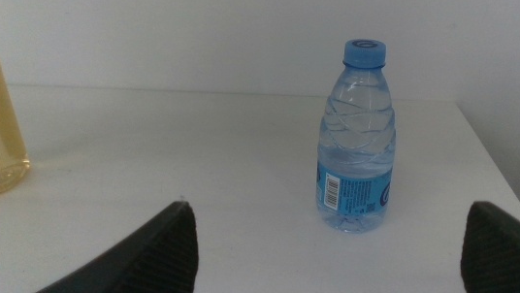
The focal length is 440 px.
Operator: Tell me which way, left or right, the TCP should go for the yellow tea bottle.
Robot: Left.
Operator: alignment move for the blue cap, in inches?
Robot: Right 1.4 inches, up 0.3 inches.
Operator: How far from the camera would you say the yellow tea bottle is, in inches?
Robot: 16.9 inches.
Operator: how far do I still have to push forward to be even with the blue cap
[inches]
Robot: 8.8 inches.
